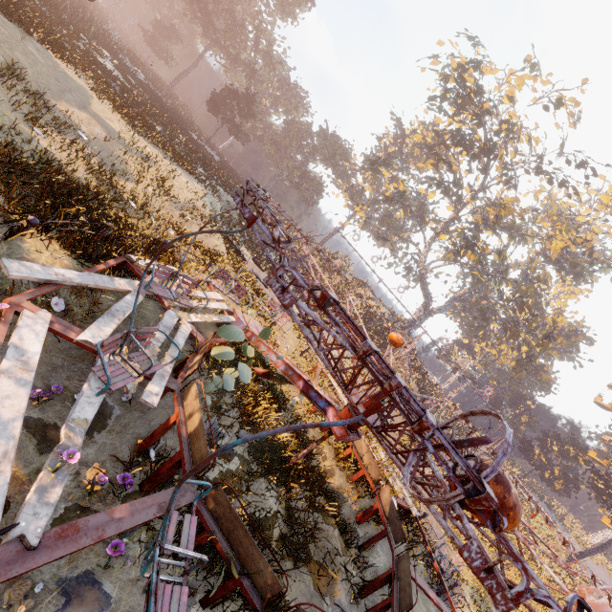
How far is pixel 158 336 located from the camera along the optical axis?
590cm

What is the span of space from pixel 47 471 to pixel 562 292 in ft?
247

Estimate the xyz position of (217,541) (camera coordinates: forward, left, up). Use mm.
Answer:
(4055, 1172, -3123)

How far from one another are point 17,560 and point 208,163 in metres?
27.7

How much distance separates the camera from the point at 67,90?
40.9 feet

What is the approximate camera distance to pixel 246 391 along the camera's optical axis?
7.92 meters

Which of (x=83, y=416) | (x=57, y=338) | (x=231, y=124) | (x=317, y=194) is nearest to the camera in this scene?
(x=83, y=416)

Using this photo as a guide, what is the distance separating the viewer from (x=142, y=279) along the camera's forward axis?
12.8 ft

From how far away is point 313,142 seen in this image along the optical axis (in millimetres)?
56062

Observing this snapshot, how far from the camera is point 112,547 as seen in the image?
3.57m

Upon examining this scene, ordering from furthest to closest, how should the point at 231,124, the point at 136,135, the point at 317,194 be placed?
the point at 317,194 → the point at 231,124 → the point at 136,135

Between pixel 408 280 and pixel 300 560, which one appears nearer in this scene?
pixel 300 560

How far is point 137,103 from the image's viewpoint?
20.5m

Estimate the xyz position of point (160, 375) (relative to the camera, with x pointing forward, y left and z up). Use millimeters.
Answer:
(5227, 2491, -1184)

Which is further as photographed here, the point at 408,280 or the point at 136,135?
the point at 408,280

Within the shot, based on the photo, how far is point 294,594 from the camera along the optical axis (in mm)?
5902

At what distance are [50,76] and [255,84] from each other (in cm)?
4509

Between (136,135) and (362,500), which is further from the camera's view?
(136,135)

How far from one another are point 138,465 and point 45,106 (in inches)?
473

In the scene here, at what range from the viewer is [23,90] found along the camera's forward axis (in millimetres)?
9039

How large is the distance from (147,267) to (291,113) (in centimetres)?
6816

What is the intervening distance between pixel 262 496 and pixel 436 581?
25.7ft

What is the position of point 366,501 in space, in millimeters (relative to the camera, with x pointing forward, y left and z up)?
(9227, -1831, -5896)
